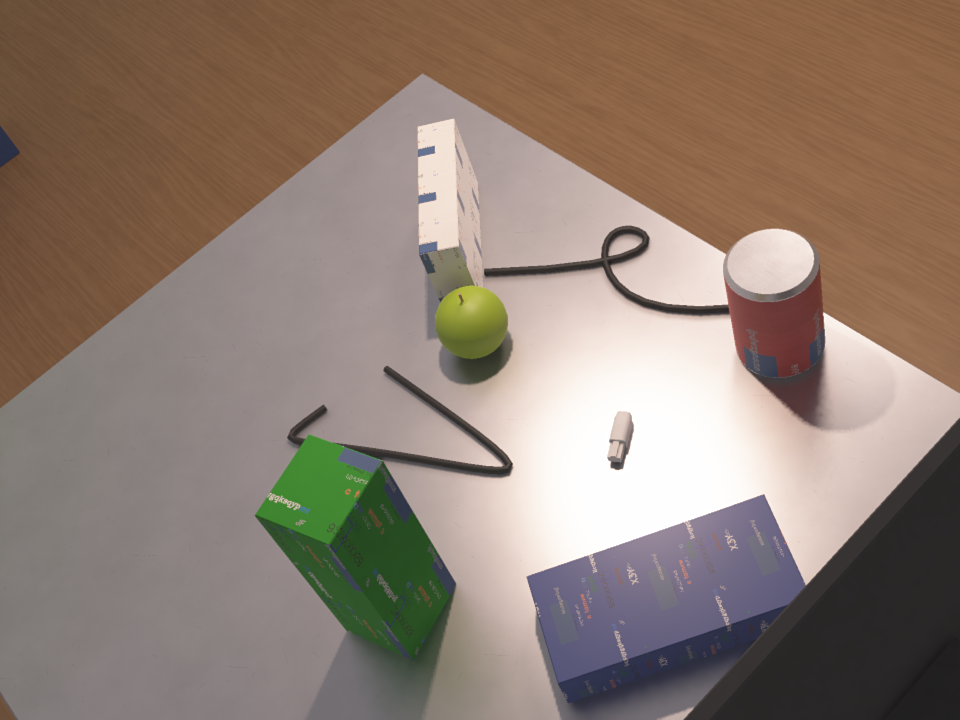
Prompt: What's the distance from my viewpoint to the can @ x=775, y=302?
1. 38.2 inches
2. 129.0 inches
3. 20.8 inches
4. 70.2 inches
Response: 1.

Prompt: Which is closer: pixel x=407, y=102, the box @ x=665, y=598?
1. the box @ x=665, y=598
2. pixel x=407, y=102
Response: 1.

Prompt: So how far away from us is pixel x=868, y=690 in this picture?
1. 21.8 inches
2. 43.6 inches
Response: 1.

